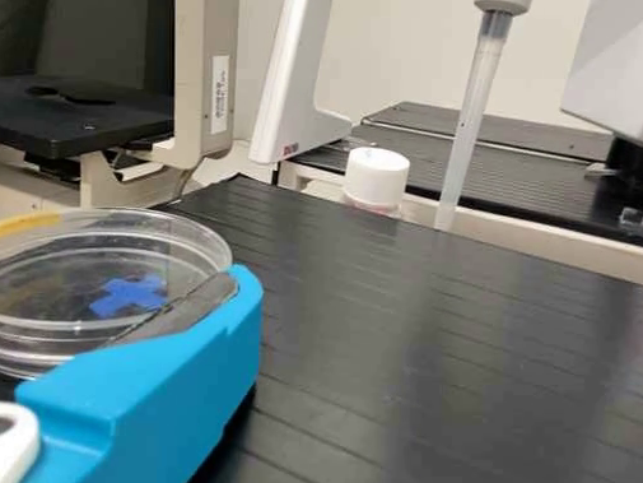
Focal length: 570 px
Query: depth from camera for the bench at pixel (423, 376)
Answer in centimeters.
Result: Its depth is about 18.9 cm.
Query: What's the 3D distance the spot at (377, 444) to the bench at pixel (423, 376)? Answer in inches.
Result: About 1.5 in.
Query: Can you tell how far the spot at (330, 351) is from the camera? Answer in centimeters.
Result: I'd say 19.6 cm.
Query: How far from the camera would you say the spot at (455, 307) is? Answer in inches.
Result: 9.3 in or so.
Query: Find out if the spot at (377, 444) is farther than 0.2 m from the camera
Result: no
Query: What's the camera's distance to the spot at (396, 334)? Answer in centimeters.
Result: Maybe 21.1 cm.
